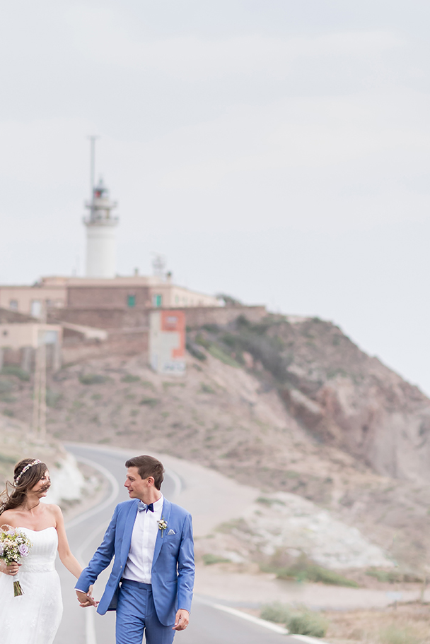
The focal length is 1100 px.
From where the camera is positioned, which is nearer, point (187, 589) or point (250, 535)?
point (187, 589)

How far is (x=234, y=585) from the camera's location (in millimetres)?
37466

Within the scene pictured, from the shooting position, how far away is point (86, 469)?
70.6 m

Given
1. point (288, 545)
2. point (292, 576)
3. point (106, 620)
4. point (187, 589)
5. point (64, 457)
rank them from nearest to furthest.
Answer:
point (187, 589) → point (106, 620) → point (292, 576) → point (288, 545) → point (64, 457)

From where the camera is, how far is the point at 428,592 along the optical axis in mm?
40569

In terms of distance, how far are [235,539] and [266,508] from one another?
10.7 metres

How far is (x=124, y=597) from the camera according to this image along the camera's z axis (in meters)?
7.12

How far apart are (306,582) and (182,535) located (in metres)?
32.7

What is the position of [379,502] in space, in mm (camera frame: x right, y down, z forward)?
(10788, 11856, 72500)

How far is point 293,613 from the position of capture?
18611 millimetres

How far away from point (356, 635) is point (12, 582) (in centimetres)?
1034

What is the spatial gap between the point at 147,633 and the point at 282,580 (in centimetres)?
3238

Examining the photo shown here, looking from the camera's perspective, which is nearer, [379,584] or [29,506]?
[29,506]

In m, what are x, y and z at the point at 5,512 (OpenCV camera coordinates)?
(-1.36, 1.24, 7.15)

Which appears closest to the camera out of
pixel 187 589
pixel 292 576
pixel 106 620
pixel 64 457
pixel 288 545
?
pixel 187 589

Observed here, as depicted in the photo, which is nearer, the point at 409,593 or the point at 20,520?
the point at 20,520

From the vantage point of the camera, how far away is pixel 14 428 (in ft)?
255

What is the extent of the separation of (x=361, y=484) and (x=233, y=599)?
4630 centimetres

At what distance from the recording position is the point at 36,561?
23.2ft

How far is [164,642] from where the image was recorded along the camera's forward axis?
7115 mm

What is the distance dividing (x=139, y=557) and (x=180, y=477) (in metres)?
65.2

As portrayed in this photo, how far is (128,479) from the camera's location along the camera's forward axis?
7.26 metres

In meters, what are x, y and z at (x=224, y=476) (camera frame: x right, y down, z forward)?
(0.66, 10.79, 76.66)
